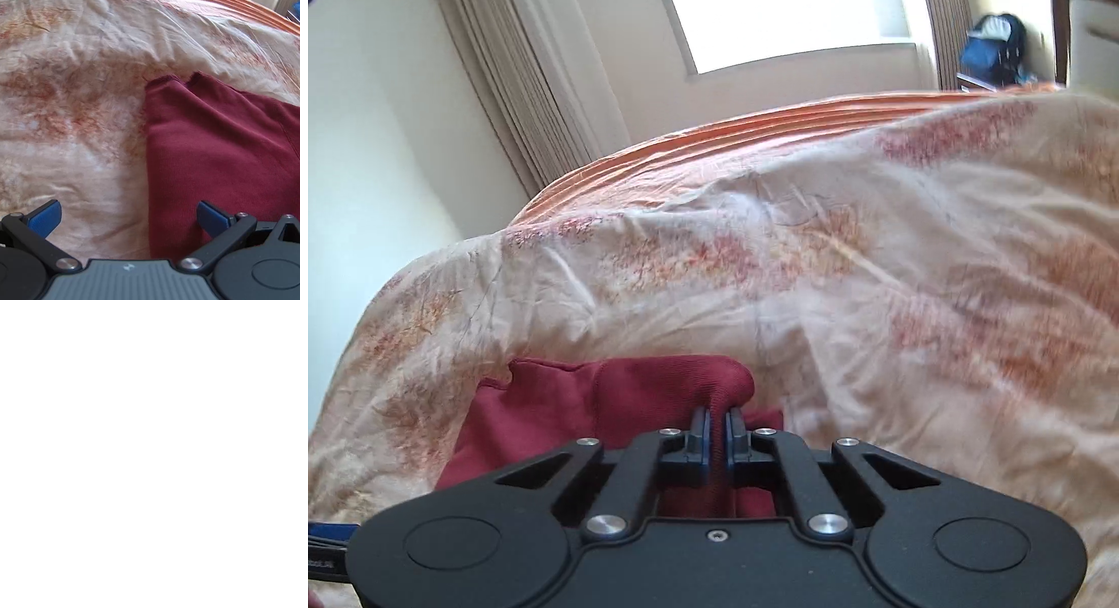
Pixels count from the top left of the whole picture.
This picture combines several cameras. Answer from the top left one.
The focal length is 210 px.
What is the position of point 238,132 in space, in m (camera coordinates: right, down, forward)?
(0.094, -0.019, 0.211)

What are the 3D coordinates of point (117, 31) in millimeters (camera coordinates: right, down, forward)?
(-49, -195, 306)

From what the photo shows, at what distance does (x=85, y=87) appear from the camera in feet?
0.84

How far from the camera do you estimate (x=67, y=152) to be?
0.714 ft

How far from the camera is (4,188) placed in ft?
0.59

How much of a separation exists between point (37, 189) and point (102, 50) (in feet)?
0.68

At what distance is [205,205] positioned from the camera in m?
0.13

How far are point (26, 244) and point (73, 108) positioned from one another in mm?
207

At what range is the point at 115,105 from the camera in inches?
10.28

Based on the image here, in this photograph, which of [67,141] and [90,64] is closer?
[67,141]

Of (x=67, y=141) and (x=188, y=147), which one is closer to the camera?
(x=188, y=147)

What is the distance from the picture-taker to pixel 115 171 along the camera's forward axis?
22.2 cm

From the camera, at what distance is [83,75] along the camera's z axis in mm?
258

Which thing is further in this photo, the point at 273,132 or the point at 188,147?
the point at 273,132

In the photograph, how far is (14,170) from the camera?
19.3 cm

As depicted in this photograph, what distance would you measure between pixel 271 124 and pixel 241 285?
0.767ft

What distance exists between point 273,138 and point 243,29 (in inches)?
15.90
